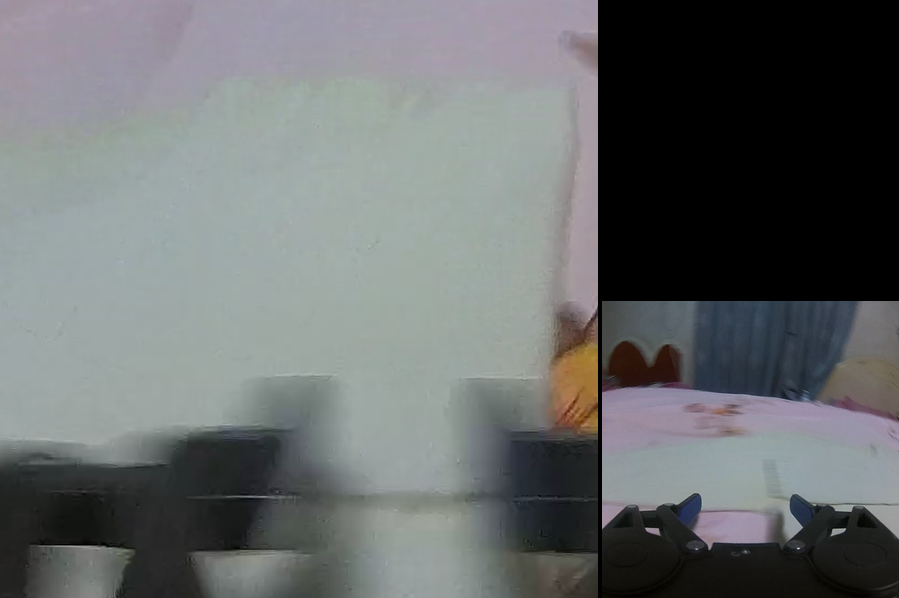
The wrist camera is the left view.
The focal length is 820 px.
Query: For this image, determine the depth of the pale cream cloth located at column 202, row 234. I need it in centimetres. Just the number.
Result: 28.1
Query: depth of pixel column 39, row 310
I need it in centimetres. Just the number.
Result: 27.5
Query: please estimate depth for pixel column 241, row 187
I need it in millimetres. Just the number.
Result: 293
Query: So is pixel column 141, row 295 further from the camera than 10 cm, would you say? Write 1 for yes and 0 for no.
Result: 1
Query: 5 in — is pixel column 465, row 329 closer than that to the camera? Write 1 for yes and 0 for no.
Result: 0
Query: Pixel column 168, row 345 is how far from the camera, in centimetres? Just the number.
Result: 25.2
